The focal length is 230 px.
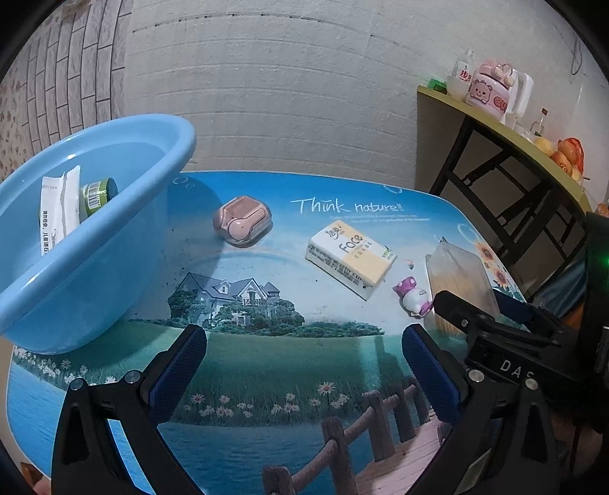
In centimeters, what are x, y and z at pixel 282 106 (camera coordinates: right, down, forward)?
(-6.1, -43.6, 56.8)

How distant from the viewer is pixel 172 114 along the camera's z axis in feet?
1.698

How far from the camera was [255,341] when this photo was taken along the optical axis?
139 millimetres

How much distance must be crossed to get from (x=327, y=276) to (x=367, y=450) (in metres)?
0.133

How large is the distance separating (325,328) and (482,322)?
10.3cm

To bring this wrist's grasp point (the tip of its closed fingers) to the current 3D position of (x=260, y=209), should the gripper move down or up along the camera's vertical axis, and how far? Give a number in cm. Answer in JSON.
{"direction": "up", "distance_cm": 7.6}

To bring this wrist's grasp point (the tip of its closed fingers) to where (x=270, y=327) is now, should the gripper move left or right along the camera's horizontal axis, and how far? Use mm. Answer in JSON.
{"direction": "left", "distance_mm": 21}

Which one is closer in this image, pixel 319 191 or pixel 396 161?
pixel 319 191

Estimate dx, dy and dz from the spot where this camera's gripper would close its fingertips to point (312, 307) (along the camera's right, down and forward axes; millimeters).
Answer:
(6, 1, 34)

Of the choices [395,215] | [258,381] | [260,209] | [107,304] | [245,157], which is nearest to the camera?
[107,304]

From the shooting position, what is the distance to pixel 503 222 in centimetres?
45.9

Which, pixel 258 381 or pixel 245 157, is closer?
pixel 258 381

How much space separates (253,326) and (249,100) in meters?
0.641

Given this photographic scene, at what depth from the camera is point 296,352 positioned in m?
0.138

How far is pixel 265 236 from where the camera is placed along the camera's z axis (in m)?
0.208

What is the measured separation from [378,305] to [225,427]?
0.456ft

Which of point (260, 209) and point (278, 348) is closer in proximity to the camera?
point (278, 348)

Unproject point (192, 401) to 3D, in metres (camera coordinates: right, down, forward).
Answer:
(-0.063, 0.081, 0.103)

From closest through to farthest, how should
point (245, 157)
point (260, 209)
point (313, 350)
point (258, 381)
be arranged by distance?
point (258, 381)
point (313, 350)
point (260, 209)
point (245, 157)

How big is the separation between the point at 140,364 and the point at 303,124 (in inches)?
27.56

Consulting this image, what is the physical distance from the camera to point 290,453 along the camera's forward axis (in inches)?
3.68

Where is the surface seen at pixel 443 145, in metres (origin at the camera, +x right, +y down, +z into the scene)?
(0.521, -0.422, 0.688)

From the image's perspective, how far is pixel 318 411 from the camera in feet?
0.373

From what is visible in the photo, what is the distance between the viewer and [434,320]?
173 millimetres

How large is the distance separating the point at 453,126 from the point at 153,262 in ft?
3.107

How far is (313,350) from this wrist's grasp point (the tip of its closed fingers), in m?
0.027

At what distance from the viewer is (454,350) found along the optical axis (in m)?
0.153
